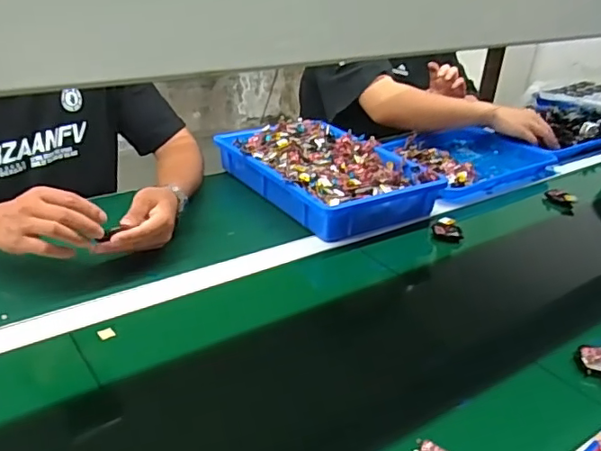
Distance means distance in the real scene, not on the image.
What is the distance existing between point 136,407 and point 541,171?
2.909ft

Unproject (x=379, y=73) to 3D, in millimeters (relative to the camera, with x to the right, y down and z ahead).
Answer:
(161, -312, 1155)

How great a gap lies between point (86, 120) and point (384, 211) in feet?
1.67

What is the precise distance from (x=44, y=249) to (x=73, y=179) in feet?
1.09

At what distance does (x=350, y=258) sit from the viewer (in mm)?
798

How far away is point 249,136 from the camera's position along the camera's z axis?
1031mm

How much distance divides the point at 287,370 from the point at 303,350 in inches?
2.96

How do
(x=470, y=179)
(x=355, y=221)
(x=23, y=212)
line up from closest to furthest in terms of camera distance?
(x=23, y=212) → (x=355, y=221) → (x=470, y=179)

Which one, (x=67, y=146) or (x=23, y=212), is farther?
(x=67, y=146)

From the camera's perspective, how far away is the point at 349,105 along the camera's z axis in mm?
1193

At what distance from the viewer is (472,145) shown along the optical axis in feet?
3.96

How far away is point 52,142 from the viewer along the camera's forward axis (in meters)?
0.87

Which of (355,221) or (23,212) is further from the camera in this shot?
(355,221)

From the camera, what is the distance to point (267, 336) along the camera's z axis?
1.38m

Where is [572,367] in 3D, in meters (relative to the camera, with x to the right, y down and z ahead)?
(0.297, 0.156, 0.595)

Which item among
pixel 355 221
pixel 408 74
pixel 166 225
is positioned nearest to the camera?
pixel 166 225

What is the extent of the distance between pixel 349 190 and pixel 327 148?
0.603 feet

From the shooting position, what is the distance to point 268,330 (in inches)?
53.75

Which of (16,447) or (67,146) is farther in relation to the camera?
(67,146)

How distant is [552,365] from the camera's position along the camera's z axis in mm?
605

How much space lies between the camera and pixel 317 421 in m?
1.50

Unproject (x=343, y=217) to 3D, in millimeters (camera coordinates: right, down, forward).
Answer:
(60, -10, 779)

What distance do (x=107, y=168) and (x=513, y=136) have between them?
2.647ft
